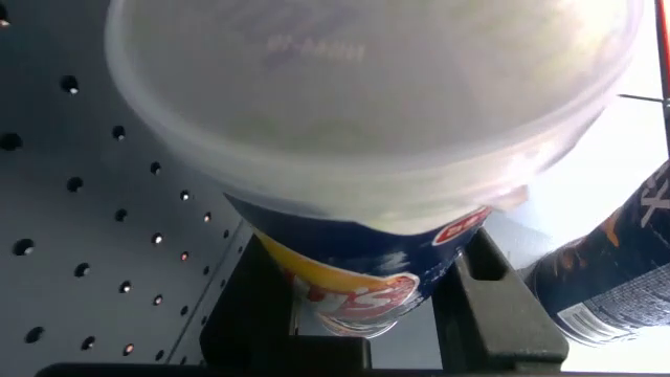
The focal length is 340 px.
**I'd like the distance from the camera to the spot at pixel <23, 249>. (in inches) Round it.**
4

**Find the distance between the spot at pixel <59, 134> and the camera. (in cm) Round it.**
11

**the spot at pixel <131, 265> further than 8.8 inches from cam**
no

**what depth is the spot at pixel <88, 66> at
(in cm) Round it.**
12

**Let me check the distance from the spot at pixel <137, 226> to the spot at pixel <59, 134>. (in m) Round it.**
0.05

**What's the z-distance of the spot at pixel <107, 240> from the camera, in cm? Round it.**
14

